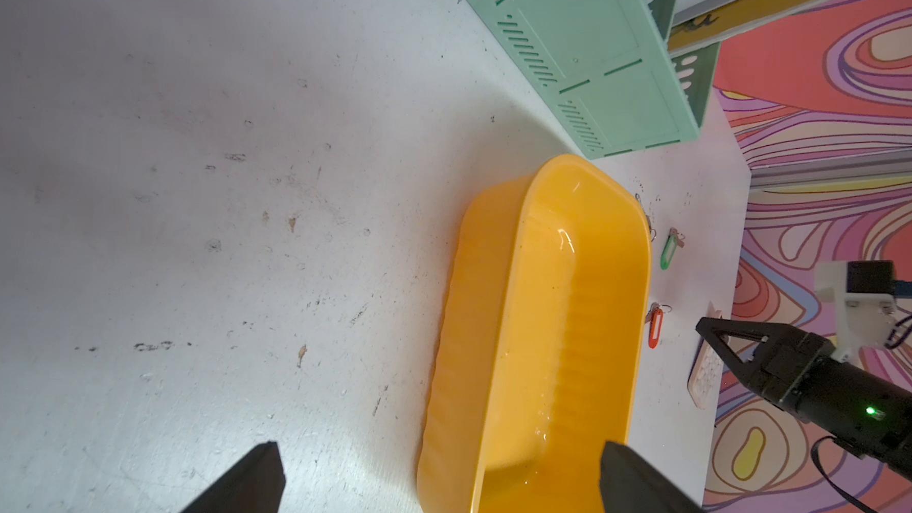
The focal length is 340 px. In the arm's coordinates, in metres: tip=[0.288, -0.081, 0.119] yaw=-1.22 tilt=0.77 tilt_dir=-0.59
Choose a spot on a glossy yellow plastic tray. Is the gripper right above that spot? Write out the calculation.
Glossy yellow plastic tray: pixel (544, 317)
Where the gripper would land: (312, 366)
Gap right in the image: about 0.196 m
Gap up in the image: about 0.003 m
Image right, in the arm's axes = (cos(yaw), sin(yaw)) = (cos(-1.22), sin(-1.22)) = (0.344, -0.939)
Image up, in the arm's axes = (-sin(yaw), cos(yaw)) = (0.939, 0.344)
Move = gap right * image right + gap up * image up = 0.196 * (0.344, -0.939) + 0.003 * (0.939, 0.344) = (0.070, -0.183) m
New position = tip + move = (0.288, -0.081) + (0.070, -0.183) = (0.358, -0.264) m
Length of the move = sqrt(0.070^2 + (-0.183)^2) = 0.196 m
Lined up (within 0.02 m)? 0.196 >= 0.02, so no
